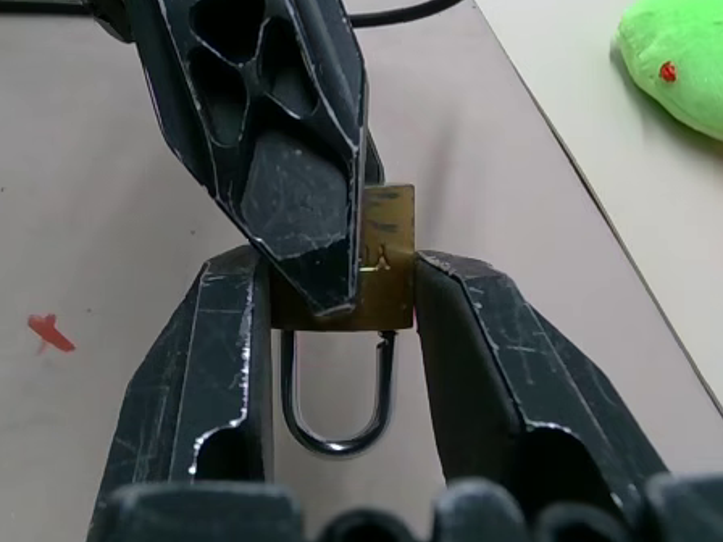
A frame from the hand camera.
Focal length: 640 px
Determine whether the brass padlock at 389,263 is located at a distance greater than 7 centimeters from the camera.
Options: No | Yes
Yes
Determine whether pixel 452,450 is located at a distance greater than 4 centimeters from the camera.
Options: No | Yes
Yes
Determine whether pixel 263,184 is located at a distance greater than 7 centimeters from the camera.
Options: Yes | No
Yes
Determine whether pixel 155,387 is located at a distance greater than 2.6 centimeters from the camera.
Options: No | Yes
Yes
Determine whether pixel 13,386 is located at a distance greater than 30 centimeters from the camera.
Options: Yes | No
No
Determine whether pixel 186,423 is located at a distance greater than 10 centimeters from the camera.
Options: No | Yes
No
